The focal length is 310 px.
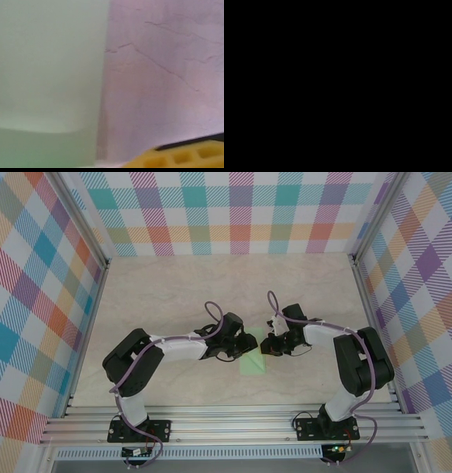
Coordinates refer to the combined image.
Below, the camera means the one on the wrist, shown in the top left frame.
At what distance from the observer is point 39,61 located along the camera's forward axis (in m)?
0.12

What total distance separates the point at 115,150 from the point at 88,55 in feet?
0.19

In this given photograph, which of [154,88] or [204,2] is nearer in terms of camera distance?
[154,88]

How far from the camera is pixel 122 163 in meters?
0.18

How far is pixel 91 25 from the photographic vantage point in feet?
0.47

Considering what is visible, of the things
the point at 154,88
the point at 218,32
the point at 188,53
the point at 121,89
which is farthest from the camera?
the point at 218,32

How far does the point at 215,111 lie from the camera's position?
266 millimetres

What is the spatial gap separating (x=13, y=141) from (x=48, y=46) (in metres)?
0.04

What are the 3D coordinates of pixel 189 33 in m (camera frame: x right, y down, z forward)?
(0.050, -0.032, 0.210)

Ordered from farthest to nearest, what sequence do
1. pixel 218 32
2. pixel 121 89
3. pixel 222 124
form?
pixel 222 124 > pixel 218 32 > pixel 121 89

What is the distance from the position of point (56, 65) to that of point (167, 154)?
0.06m

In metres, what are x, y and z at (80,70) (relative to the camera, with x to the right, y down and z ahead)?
(-0.015, -0.006, 0.142)

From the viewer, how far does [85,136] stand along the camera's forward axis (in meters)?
0.15

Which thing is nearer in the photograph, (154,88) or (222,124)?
(154,88)

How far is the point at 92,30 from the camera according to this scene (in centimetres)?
14.3

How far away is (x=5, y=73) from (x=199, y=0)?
0.486 ft

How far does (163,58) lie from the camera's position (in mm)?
192

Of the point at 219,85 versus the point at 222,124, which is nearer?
the point at 219,85

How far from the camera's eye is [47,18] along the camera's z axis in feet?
0.41

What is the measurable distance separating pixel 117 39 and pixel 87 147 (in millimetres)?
56

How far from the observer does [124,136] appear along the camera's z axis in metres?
0.17

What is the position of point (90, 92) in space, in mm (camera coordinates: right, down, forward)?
(-11, 4, 149)
